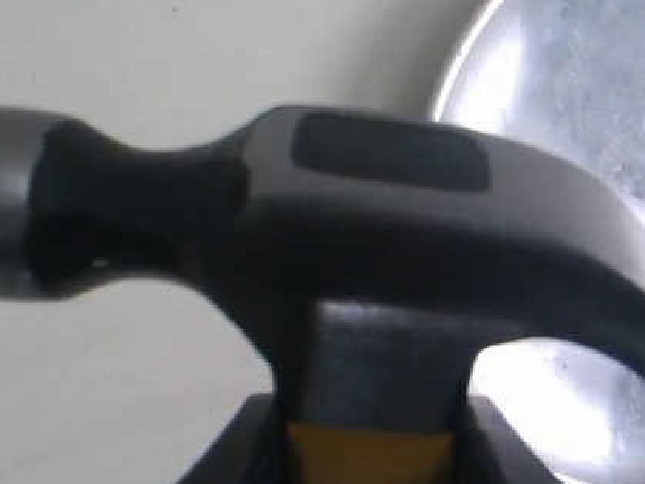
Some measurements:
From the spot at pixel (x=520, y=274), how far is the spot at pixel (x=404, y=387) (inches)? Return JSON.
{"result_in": 0.8}

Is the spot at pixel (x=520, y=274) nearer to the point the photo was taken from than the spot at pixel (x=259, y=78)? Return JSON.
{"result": true}

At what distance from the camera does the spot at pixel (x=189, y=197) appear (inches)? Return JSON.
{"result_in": 3.2}

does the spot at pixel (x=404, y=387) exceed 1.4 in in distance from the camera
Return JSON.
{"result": true}

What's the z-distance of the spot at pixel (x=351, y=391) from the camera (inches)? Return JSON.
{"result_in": 3.4}

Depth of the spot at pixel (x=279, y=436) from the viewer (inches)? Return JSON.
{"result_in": 4.0}

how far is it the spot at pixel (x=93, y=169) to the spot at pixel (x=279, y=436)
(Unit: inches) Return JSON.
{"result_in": 1.7}

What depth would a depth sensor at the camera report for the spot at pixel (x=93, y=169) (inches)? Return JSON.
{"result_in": 3.3}

